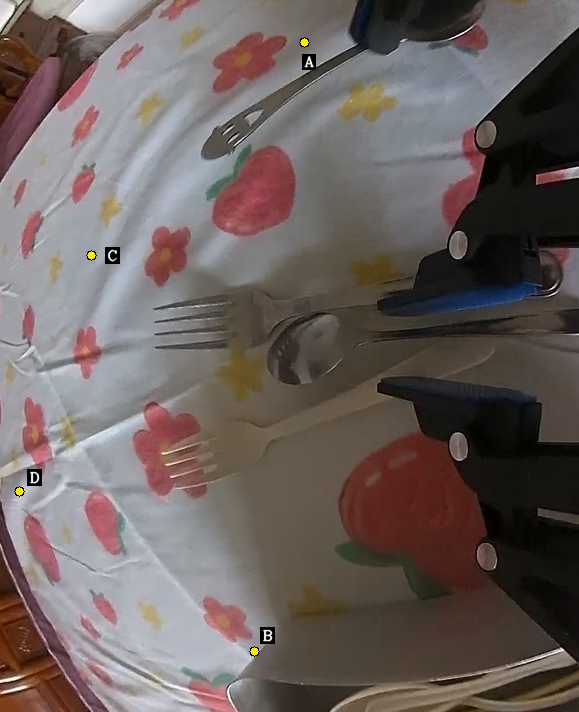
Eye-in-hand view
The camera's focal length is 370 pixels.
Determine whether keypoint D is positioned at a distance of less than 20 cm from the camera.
No

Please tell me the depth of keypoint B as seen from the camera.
16.6 cm

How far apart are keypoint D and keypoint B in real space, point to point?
29.9 cm

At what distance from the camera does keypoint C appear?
22.6 cm

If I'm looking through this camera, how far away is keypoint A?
15.7 cm

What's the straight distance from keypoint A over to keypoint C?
20.0 cm

